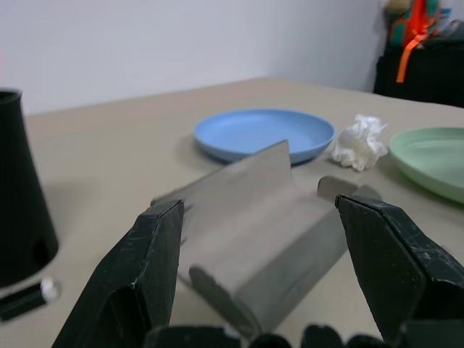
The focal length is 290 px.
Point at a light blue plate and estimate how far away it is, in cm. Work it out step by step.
Pixel: (303, 132)
Edge pixels: (195, 132), (332, 138)
Apparent size = √((332 - 195)² + (138 - 132)²) = 137 px
Real size ≈ 18.0 cm
Depth = focal length × real size / apparent size = 290 × 18.0 / 137 = 38.1 cm
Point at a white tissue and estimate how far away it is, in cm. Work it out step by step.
Pixel: (358, 150)
Edge pixels: (341, 164), (381, 124)
Apparent size = √((381 - 341)² + (164 - 124)²) = 57 px
Real size ≈ 6.1 cm
Depth = focal length × real size / apparent size = 290 × 6.1 / 57 = 31.0 cm
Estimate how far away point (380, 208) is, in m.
0.08
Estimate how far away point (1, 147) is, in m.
0.16
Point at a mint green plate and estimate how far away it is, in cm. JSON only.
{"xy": [428, 154], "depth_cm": 35.4}
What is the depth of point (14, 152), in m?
0.17
